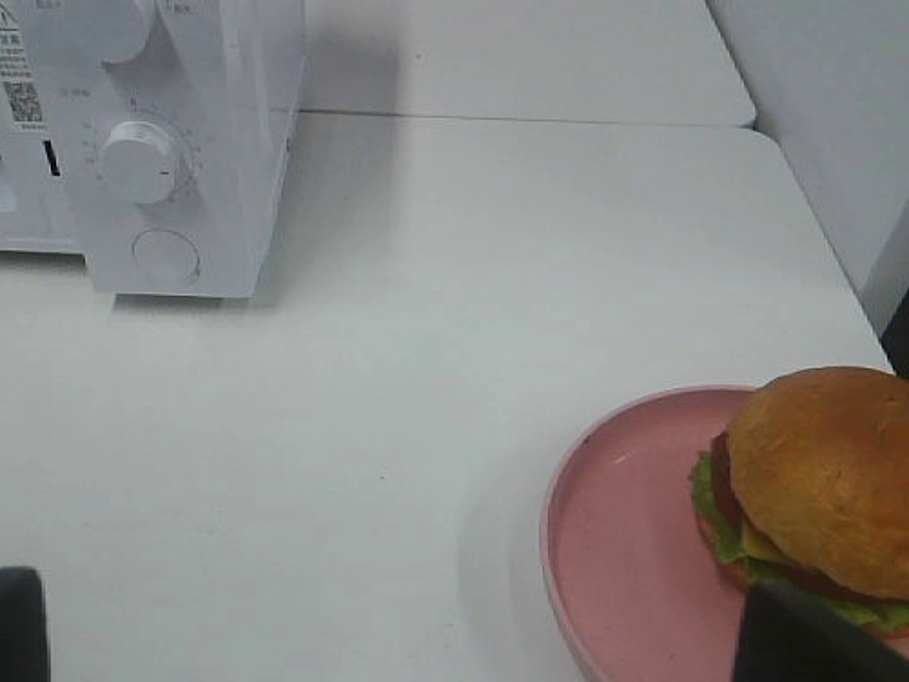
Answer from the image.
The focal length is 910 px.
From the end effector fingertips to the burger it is 26.0 cm.
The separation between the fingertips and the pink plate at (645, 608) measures 29.0 cm.
